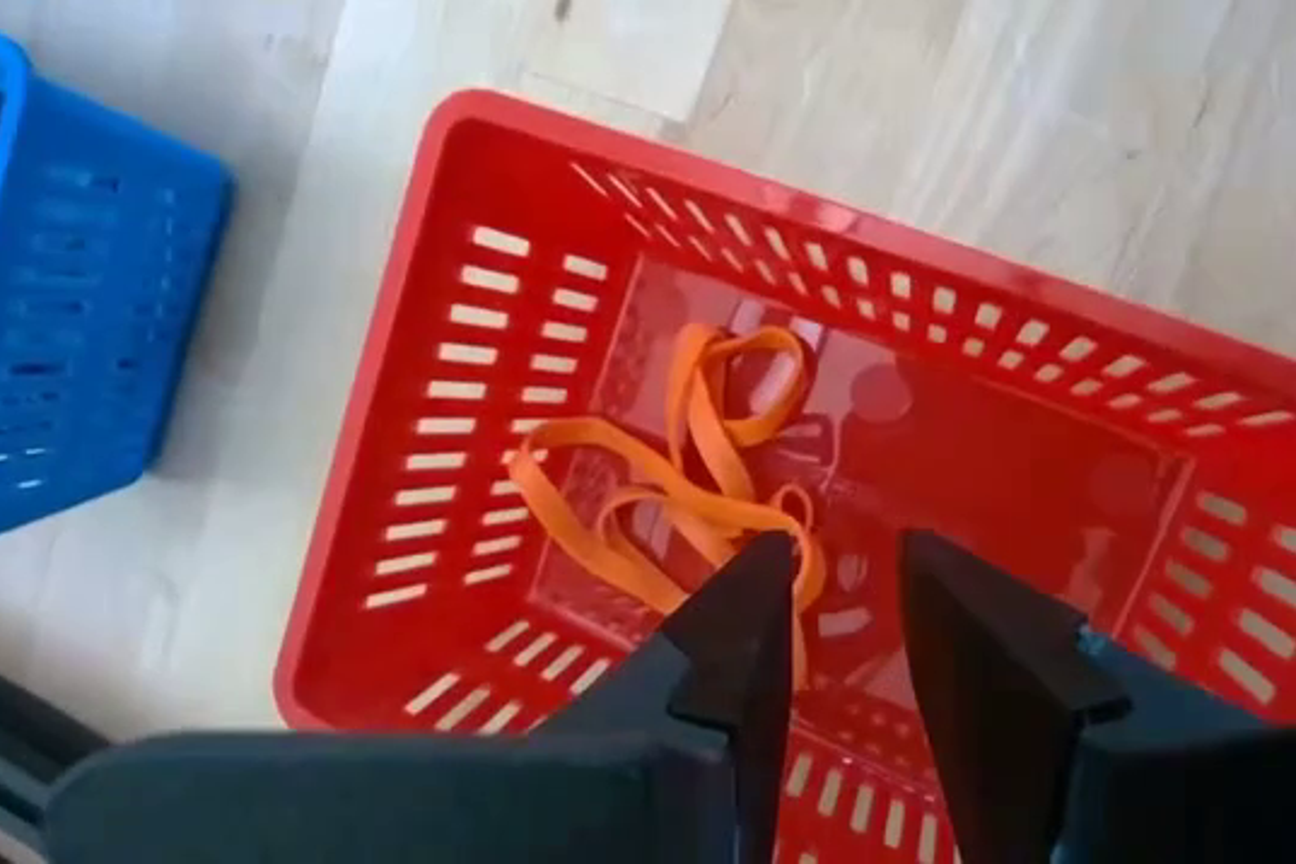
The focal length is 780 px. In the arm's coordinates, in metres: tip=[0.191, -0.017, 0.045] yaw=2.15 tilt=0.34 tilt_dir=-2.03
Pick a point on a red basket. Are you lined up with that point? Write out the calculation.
Red basket: at (1203, 486)
Spot straight below the gripper: (863, 511)
Gap right in the image ≈ 0.064 m
Gap up in the image ≈ 0.007 m
Image right, in the arm's axes = (cos(yaw), sin(yaw)) = (cos(2.15), sin(2.15)) = (-0.547, 0.837)
Image up, in the arm's axes = (-sin(yaw), cos(yaw)) = (-0.837, -0.547)
Move = gap right × image right + gap up × image up = 0.064 × (-0.547, 0.837) + 0.007 × (-0.837, -0.547) = (-0.041, 0.050) m
Target = tip + move = (0.191, -0.017) + (-0.041, 0.050) = (0.150, 0.033) m
Distance to move = √((-0.041)² + 0.050²) = 0.065 m
Lined up (within 0.02 m)? 0.065 ≥ 0.02, so no
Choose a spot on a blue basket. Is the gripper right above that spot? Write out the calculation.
Blue basket: at (109, 199)
Spot straight below the gripper: (863, 511)
Gap right in the image ≈ -0.158 m
Gap up in the image ≈ 0.067 m
Image right, in the arm's axes = (cos(yaw), sin(yaw)) = (cos(2.15), sin(2.15)) = (-0.547, 0.837)
Image up, in the arm's axes = (-sin(yaw), cos(yaw)) = (-0.837, -0.547)
Move = gap right × image right + gap up × image up = -0.158 × (-0.547, 0.837) + 0.067 × (-0.837, -0.547) = (0.030, -0.169) m
Target = tip + move = (0.191, -0.017) + (0.030, -0.169) = (0.221, -0.186) m
Distance to move = √(0.030² + (-0.169)²) = 0.172 m
Lined up (within 0.02 m)? 0.172 ≥ 0.02, so no
